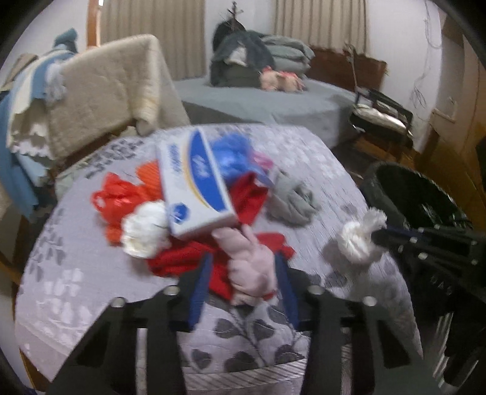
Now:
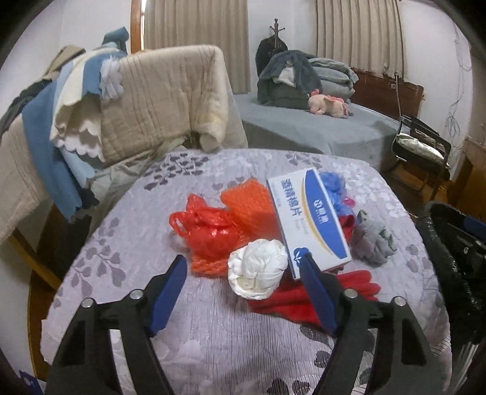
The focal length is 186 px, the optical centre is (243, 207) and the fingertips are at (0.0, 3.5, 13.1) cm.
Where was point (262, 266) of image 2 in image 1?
[143, 225]
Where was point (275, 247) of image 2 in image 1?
[155, 206]
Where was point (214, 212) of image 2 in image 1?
[120, 184]
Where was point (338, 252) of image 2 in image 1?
[215, 205]
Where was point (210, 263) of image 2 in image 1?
[118, 231]
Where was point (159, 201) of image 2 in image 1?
[95, 187]
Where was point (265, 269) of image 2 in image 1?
[145, 226]
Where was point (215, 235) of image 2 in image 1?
[118, 205]
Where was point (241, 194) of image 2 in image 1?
[153, 168]
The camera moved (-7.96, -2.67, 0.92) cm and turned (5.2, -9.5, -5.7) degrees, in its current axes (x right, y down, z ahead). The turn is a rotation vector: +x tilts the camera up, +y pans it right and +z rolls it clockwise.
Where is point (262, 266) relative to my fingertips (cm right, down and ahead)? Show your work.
Match in image 1: (143, 225)
Lens distortion: too large to triangulate
Depth: about 14.4 cm
Right of the camera: about 1.6 cm
Down from the camera: about 4.8 cm
From the fingertips = (right, down, depth) - fingertips = (1.6, 4.8, 14.4) - (0.0, 3.5, 13.1) = (1.6, 1.3, 1.3) cm
Between the fingers? maybe
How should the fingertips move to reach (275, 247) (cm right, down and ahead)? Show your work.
Match in image 1: (155, 206)
Lens distortion: too large to triangulate
Depth: about 15.3 cm
Right of the camera = (x - centre x) * depth / focal length = (275 - 243) * 15.3 / 186 = 2.6 cm
Down from the camera = (y - centre y) * depth / focal length = (247 - 207) * 15.3 / 186 = 3.3 cm
From the fingertips = (right, down, depth) - fingertips = (2.6, 3.3, 15.3) - (0.0, 3.5, 13.1) = (2.6, -0.2, 2.2) cm
Between the fingers? no
